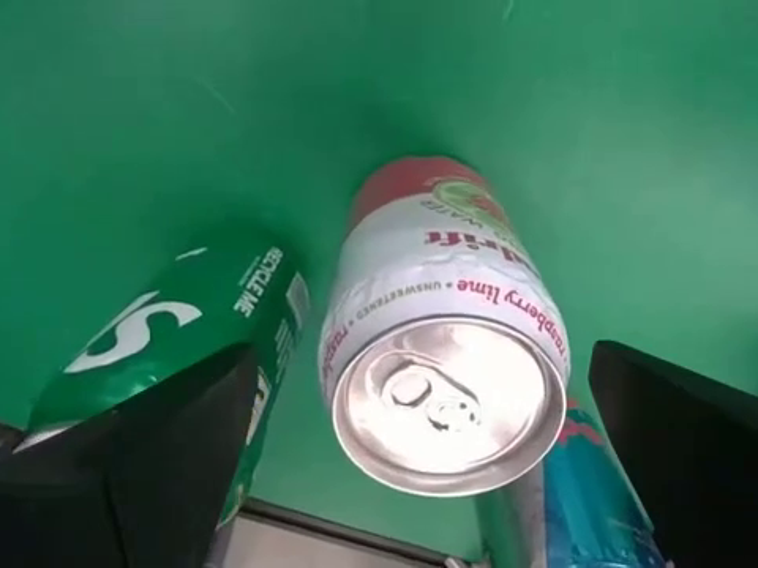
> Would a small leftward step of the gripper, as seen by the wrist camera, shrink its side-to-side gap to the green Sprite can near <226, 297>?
Yes
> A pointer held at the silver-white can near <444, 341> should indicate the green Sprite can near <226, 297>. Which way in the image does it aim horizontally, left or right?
Left
